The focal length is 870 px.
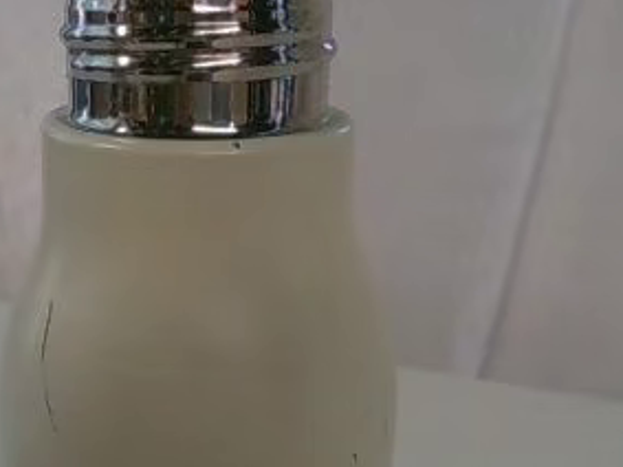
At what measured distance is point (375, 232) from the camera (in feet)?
1.866

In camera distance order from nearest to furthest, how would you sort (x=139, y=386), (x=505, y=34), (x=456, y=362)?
(x=139, y=386) < (x=505, y=34) < (x=456, y=362)

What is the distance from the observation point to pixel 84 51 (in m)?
0.119

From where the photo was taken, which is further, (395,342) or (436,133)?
(395,342)

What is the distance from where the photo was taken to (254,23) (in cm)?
11.7

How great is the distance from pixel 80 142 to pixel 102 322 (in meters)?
0.025

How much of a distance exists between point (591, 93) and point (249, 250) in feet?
1.436

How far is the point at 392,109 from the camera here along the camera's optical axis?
547 millimetres

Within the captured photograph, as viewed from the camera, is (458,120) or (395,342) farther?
(395,342)

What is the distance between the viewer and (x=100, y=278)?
0.117 metres

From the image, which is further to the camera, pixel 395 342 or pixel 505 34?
pixel 395 342

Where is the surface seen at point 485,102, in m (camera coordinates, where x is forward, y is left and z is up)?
(0.532, -0.098, 0.075)

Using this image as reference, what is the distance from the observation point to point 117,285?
116 millimetres

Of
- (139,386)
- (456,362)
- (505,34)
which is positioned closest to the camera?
(139,386)

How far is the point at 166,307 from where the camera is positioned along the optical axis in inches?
4.54

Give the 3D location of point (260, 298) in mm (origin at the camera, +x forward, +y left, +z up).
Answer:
(118, 7, -9)

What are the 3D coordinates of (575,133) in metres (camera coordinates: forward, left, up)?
(0.523, -0.146, 0.055)

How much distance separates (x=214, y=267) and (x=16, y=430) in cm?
4.3

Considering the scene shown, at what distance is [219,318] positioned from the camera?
0.116 meters

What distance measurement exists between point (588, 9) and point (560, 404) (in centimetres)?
21.5

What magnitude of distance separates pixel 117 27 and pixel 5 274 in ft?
1.966

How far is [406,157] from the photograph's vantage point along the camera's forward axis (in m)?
0.552

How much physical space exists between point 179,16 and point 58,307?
0.143 feet
